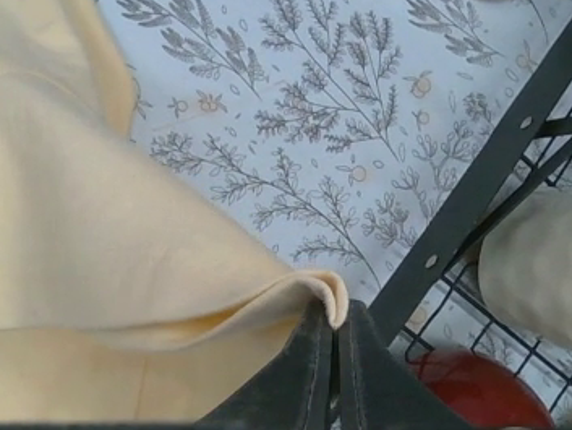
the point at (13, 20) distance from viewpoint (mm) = 326
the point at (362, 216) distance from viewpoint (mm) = 380
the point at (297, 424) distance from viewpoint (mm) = 77
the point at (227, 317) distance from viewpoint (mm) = 155
